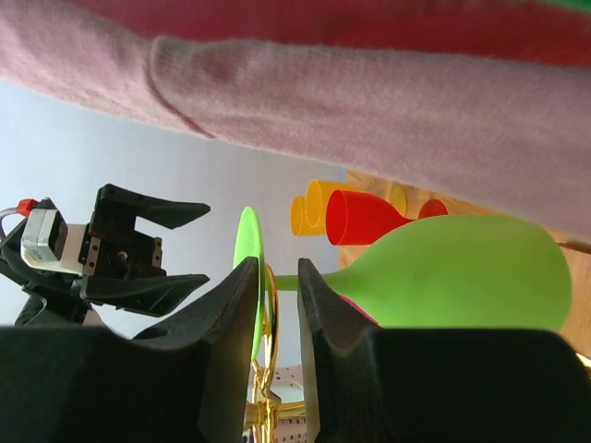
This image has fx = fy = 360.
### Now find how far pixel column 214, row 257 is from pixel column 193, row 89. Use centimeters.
89.1 cm

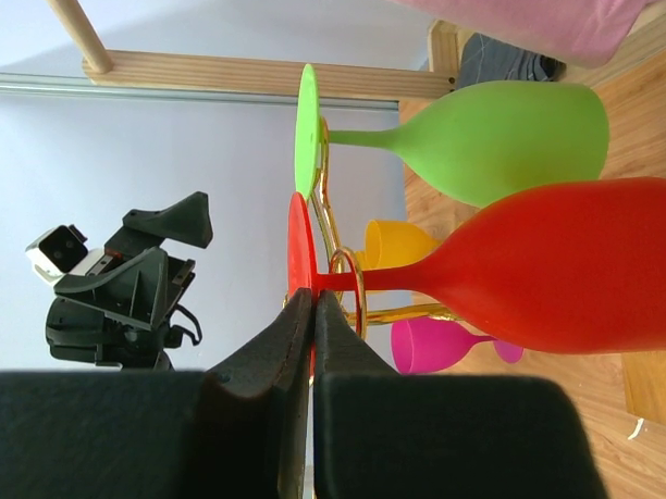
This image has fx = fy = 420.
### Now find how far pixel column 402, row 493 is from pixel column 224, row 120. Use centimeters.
103.9 cm

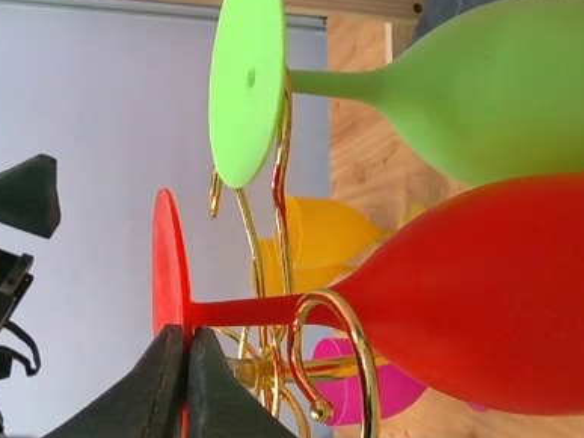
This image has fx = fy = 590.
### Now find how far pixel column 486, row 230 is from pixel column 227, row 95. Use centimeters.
10.7 cm

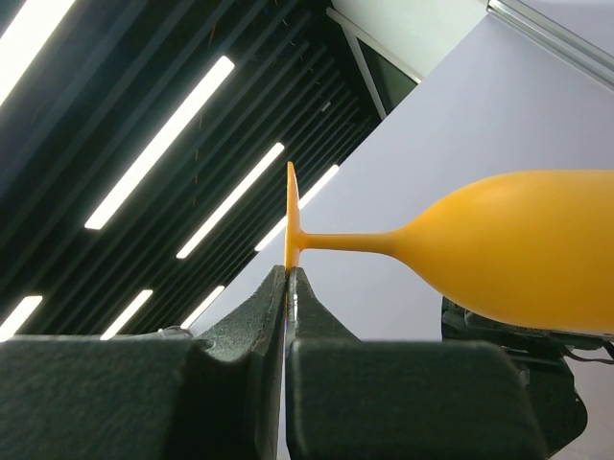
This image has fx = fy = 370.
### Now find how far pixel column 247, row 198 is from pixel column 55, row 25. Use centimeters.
183.8 cm

